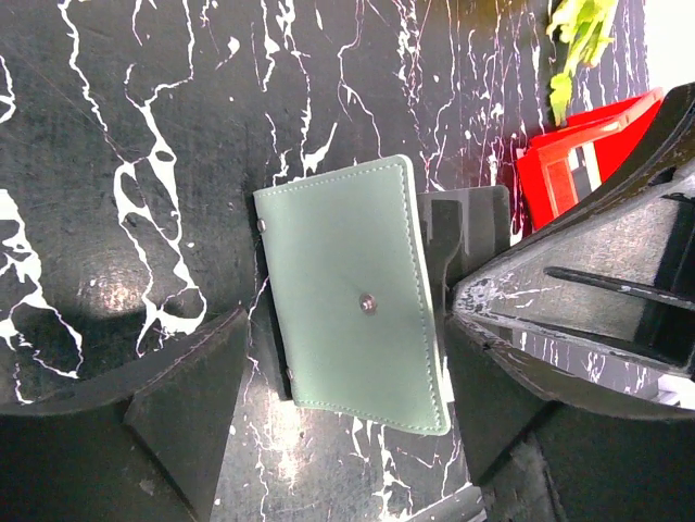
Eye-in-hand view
- Estimate depth: the point at <356, 402>. Report lengths in mm. A rough figure will do. Write numbers in words.
- one hundred seventy-nine millimetres
- Estimate the camera's range to the snap located at <368, 303>. Report lengths in mm. A rough figure will do. Write numbers in words.
- one hundred sixty-four millimetres
- how far away is the point at <314, 291> from the camera in this shot
Report lengths in mm. A rough figure will do. Write numbers in words.
- one hundred eighty-two millimetres
- Distance from the snap located at <368, 303> to the point at <586, 456>? Report lengths in mm. A rough figure will do. Write numbers in words.
- one hundred eight millimetres
- If I'm looking through this camera, how far away is the point at <586, 456>? Report lengths in mm. A rough figure will do. Write numbers in words.
- sixty millimetres
- How far from the camera would you say the point at <671, 360> is? Report lengths in mm. A rough figure will do. Write numbers in words.
- one hundred forty-four millimetres
